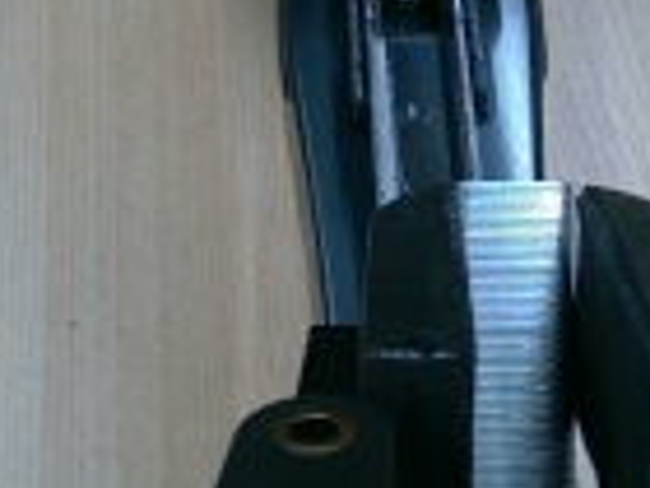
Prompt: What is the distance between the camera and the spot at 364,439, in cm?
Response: The estimated depth of the spot at 364,439 from the camera is 7.0 centimeters.

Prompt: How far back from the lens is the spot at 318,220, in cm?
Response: In camera coordinates, the spot at 318,220 has a depth of 18.9 centimeters.

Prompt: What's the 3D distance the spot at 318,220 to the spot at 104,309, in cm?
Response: The spot at 104,309 lies at a distance from the spot at 318,220 of about 4.6 centimeters.

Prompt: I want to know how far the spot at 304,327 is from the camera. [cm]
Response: Measured from the camera, the spot at 304,327 is 19.5 centimeters away.

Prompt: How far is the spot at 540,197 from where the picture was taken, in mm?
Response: In this image, the depth of the spot at 540,197 is roughly 100 millimeters.

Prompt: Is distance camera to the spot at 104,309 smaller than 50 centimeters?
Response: Yes.

